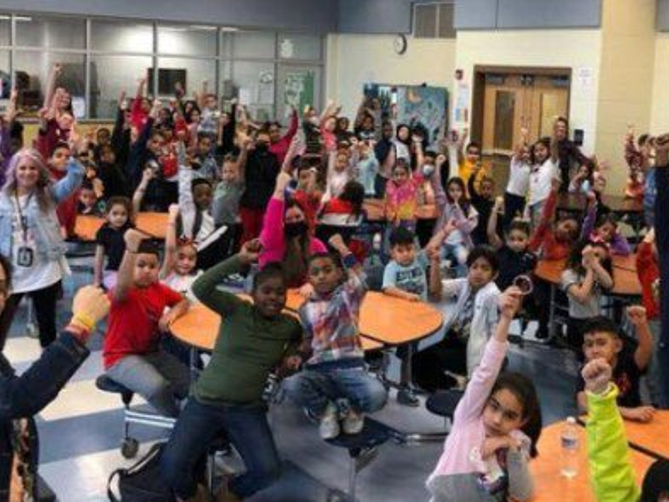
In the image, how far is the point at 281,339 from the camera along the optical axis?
452cm

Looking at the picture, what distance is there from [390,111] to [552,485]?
554 inches

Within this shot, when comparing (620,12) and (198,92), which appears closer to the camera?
(620,12)

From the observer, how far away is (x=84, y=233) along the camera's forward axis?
8.02 metres

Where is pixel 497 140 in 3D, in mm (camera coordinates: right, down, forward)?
(2549, -1726, 14573)

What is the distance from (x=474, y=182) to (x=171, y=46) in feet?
29.0

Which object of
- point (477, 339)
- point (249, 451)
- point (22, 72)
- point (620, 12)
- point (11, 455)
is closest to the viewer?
point (11, 455)

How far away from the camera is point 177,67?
57.7 feet

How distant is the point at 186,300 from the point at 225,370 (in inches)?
43.6

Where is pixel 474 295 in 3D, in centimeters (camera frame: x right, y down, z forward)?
(85, 27, 573)

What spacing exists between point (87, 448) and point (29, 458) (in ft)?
9.55

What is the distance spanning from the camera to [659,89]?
12.8m

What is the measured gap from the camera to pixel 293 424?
5.85 meters

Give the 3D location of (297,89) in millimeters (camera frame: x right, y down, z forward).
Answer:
(-741, -3225, 18850)

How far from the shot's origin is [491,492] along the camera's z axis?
3.18 m

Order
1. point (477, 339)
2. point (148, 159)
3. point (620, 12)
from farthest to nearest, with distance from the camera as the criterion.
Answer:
point (620, 12), point (148, 159), point (477, 339)

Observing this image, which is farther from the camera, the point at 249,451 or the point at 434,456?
the point at 434,456

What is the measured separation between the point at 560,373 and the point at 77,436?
3.50 m

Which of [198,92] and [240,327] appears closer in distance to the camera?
[240,327]

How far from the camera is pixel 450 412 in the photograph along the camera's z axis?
4.82 metres

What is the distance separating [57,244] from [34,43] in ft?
36.8

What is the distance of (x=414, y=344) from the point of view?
18.9 feet

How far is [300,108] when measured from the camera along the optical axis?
18.8m
